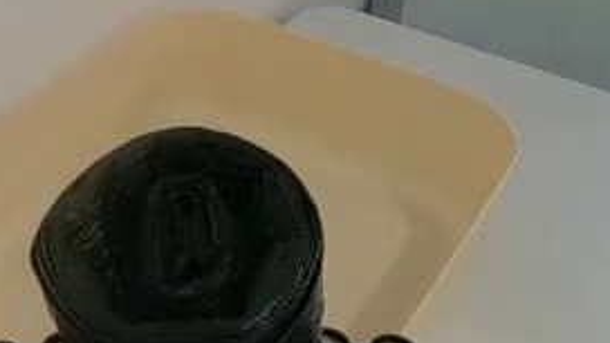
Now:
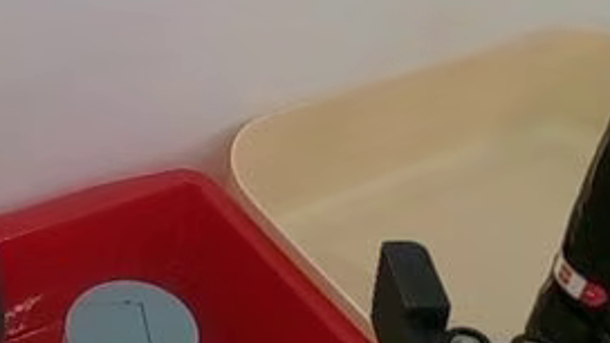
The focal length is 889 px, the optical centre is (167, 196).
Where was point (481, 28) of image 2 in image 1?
[38, 56]
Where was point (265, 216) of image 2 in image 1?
out of view
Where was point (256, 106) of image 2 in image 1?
out of view
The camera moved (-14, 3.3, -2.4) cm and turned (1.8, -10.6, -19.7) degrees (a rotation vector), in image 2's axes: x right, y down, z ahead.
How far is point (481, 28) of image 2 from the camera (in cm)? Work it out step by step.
Same point in image 1: (38, 56)
Lens distortion: small
With the camera's turn undone = (38, 56) rotated by (-1.8, 10.6, 19.7) degrees = (250, 78)
Disparity in x = 250 - 481 = -231 px
Pixels from centre = 250 - 167 = 83 px
Depth = (focal length × move right - pixels from centre × move ahead) / disparity = (889 × (-14) - 83 × (-2.4)) / (-231) = (-12446 - (-199.2)) / (-231) = -12246.8 / (-231) = 53.0 cm
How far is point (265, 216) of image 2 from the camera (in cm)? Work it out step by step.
Same point in image 1: out of view, so can't triangulate
Depth ≈ 39.8 cm
